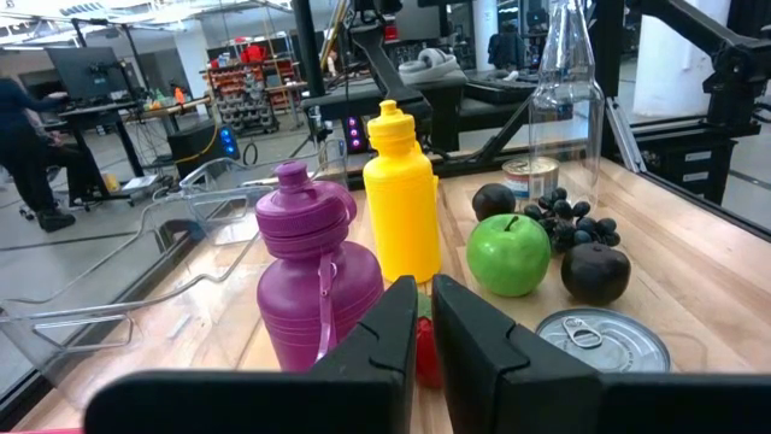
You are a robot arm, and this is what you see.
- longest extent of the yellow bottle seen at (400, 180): 0.196 m
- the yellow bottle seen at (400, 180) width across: 0.074 m
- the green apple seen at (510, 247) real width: 0.077 m
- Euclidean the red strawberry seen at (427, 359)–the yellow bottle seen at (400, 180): 0.171 m
